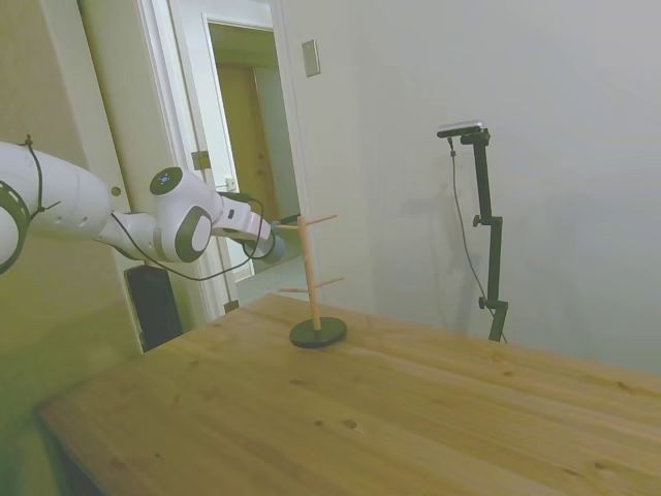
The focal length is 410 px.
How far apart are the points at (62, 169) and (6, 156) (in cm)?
6.2
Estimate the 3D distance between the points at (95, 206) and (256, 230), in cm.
37.2
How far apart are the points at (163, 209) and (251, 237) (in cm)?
23.0
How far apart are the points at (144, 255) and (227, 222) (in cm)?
17.5
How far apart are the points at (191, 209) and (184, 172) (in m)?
0.072
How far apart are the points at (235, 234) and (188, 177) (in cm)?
20.5
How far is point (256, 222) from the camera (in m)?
0.893
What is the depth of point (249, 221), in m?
0.883
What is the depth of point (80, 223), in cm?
54.9
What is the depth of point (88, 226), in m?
0.561
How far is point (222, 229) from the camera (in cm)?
86.8
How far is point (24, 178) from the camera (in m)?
0.472
